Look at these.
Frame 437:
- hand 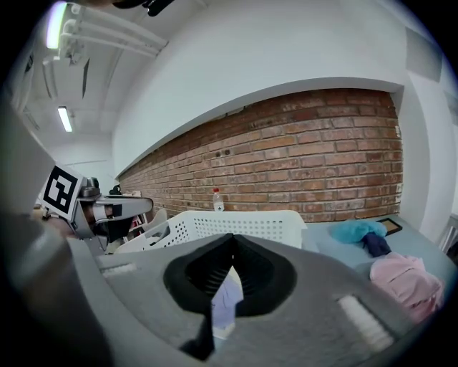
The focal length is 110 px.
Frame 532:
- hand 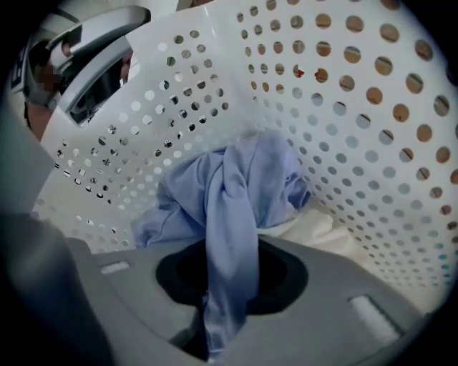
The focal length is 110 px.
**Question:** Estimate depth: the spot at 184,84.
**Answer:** Roughly 7.9 cm.

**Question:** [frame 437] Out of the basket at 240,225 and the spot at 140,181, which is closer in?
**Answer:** The basket at 240,225.

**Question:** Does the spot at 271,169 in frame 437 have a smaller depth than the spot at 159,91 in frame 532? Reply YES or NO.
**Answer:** NO.

